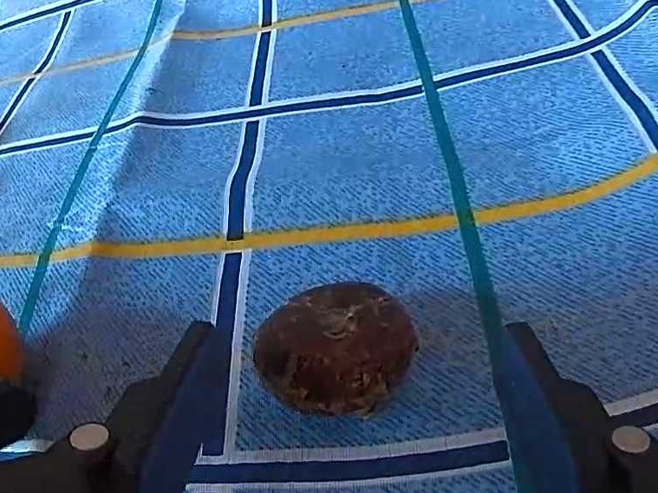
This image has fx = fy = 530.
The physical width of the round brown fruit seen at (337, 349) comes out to 3.8cm.
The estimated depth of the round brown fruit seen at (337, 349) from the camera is 11.5cm.
